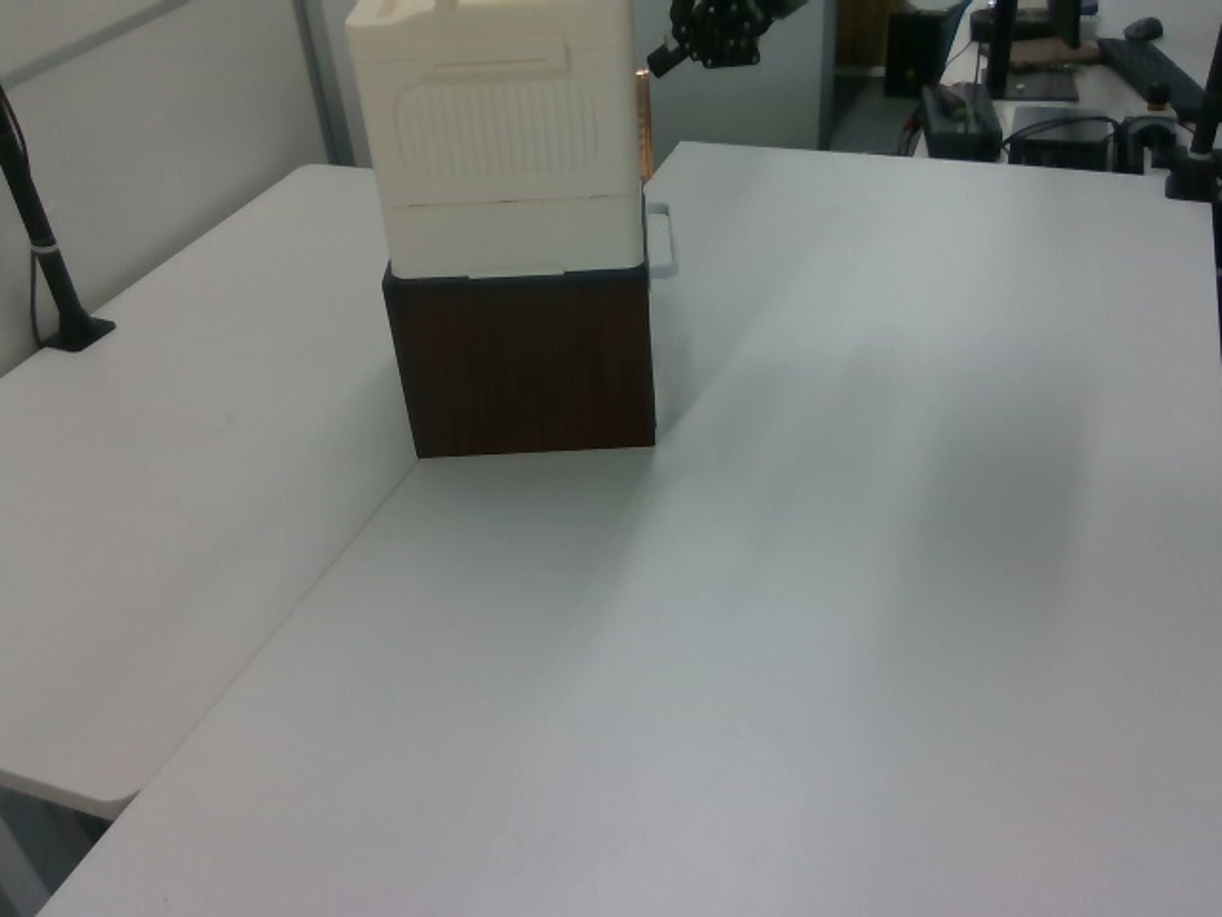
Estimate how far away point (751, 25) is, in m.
1.136
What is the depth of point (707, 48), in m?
1.157
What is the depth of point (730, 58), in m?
1.172
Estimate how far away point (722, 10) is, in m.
1.117
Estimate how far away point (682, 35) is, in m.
1.145
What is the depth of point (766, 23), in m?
1.148
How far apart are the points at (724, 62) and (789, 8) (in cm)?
8.9
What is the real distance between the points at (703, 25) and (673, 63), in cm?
5.2
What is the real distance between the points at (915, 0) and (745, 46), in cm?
19.1
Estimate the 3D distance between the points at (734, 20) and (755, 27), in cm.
2.5
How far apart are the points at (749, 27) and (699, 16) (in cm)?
5.0
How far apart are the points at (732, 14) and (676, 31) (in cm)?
5.5
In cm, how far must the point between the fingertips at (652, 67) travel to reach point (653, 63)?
1.3
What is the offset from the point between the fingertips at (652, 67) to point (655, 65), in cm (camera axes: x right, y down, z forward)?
0.3, 0.2, -1.2
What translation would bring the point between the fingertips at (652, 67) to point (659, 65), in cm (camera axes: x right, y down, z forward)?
0.7, 0.3, -1.4
